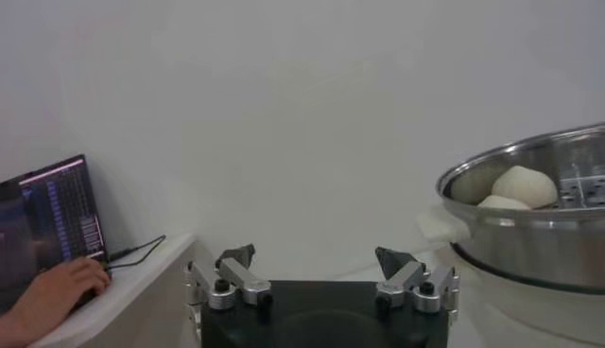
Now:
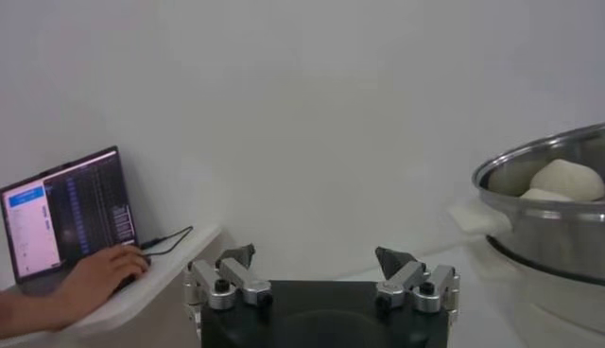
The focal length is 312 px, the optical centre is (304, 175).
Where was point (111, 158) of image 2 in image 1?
[77, 167]
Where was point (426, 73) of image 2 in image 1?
[396, 82]
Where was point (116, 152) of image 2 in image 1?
[83, 161]
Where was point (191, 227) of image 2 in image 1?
[163, 236]
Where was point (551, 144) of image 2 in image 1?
[508, 152]
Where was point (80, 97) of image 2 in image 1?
[44, 103]
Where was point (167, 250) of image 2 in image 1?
[139, 260]
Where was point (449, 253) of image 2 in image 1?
[421, 257]
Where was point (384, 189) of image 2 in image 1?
[357, 195]
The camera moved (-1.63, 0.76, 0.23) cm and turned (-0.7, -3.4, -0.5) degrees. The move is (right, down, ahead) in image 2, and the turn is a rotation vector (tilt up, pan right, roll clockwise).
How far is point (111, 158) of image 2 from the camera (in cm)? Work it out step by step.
Same point in image 1: (77, 167)
Lens distortion: small
Without the rotation = (77, 167) rotated by (0.7, 3.4, 0.5) degrees = (104, 162)
Disparity in x = 104 − 111 = -7 px, too small to triangulate
Depth ≈ 71.3 cm
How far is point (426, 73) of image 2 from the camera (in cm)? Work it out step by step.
Same point in image 1: (396, 82)
Lens distortion: small
Without the rotation = (396, 82) rotated by (0.7, 3.4, 0.5) degrees = (418, 77)
Disparity in x = 418 − 426 = -8 px, too small to triangulate
Depth ≈ 62.1 cm
